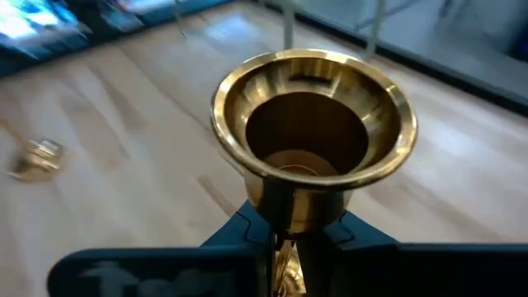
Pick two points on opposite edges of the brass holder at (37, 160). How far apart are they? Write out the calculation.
Actual span ~ 5.0 cm
Edges: (15, 178), (31, 140)
Span in the image = sqrt((31 - 15)**2 + (178 - 140)**2) = 41 px
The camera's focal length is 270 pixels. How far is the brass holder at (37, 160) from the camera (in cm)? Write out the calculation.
Depth = focal length * actual span / span in the image = 270 * 5.0 / 41 = 32.9 cm
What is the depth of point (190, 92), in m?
0.438
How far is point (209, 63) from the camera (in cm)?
49.7
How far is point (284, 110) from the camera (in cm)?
8.0
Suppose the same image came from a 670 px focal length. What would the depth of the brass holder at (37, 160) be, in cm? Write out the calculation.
Depth = focal length * actual span / span in the image = 670 * 5.0 / 41 = 81.7 cm
